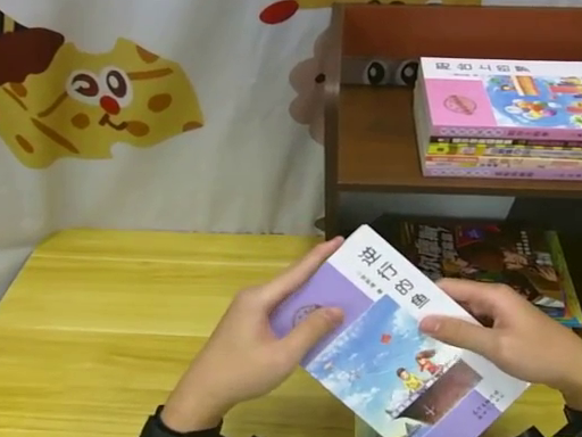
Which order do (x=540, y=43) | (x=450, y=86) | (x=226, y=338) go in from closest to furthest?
(x=226, y=338), (x=450, y=86), (x=540, y=43)

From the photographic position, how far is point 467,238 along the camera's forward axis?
2.351ft

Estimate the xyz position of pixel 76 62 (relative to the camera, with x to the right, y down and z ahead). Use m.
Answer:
(-0.241, -0.196, 0.613)

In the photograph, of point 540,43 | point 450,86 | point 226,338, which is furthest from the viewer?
point 540,43

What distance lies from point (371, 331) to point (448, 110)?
222mm

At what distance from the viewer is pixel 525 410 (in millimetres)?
621

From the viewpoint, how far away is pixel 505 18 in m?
0.544

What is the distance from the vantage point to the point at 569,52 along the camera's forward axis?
0.557m

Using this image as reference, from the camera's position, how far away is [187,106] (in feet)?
2.126

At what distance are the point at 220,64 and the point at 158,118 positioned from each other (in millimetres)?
113

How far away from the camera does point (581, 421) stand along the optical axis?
413 millimetres

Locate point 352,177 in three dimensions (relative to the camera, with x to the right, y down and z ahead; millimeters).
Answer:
(59, -43, 505)

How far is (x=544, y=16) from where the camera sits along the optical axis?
540 mm

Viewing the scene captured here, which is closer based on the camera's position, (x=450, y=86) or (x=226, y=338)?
(x=226, y=338)

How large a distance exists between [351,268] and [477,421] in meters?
0.179

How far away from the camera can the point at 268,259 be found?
0.792 m

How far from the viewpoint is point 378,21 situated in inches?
21.32

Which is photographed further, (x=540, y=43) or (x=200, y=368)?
(x=540, y=43)

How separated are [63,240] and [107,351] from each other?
0.779 feet

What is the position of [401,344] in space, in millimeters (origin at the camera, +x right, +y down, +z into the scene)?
(93, 117, 447)

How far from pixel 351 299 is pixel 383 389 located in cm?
8.8

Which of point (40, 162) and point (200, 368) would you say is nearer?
point (200, 368)

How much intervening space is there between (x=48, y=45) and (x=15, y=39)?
0.033 meters
